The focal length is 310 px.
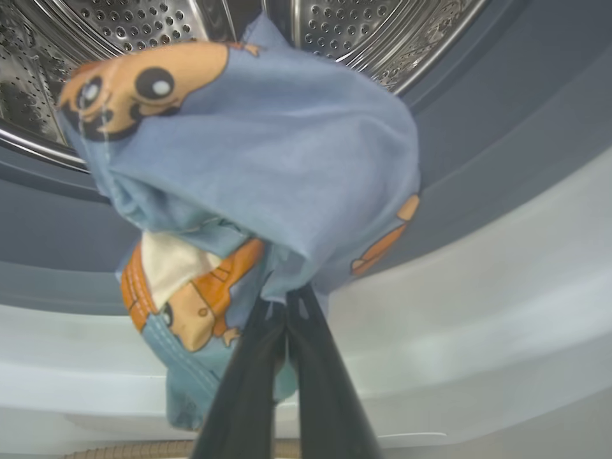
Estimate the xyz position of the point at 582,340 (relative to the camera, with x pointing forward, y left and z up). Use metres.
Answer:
(0.125, -0.111, -0.044)

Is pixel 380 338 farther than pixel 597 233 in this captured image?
Yes

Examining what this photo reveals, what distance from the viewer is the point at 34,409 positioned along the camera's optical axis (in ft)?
0.514

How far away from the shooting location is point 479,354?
0.143 metres

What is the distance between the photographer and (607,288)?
116 mm

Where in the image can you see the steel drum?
(141, 26)

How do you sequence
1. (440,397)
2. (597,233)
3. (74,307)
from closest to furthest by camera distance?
(597,233) → (74,307) → (440,397)

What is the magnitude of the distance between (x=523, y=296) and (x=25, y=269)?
194 millimetres

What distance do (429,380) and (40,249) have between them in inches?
7.15

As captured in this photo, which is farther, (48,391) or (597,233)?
(48,391)

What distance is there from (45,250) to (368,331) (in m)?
0.141

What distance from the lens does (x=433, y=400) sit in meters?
0.158

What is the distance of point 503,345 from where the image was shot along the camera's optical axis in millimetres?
139

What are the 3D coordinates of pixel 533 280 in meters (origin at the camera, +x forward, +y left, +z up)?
(0.117, -0.084, -0.019)

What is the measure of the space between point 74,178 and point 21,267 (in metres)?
0.064

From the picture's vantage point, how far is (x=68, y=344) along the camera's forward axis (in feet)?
0.485

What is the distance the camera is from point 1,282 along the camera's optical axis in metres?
0.109

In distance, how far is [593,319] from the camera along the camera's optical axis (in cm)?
12.1
